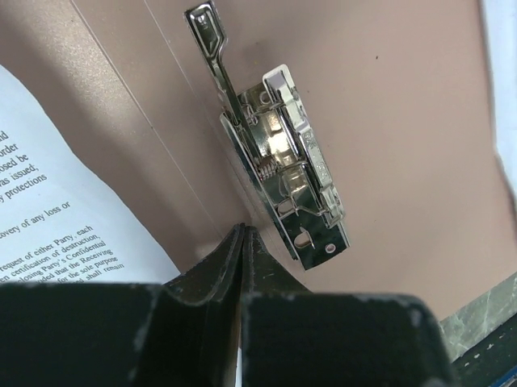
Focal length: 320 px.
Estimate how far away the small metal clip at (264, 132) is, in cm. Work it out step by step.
Real span: about 3.3 cm
Endpoints: (233, 145), (306, 115)
Span in pixels = sqrt((306 - 233)^2 + (145 - 115)^2) = 79 px
Distance from the camera = focal length * real span / span in pixels = 320 * 3.3 / 79 = 13.4 cm
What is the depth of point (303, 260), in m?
0.17
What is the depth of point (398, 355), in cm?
3.0
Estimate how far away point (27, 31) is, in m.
0.10
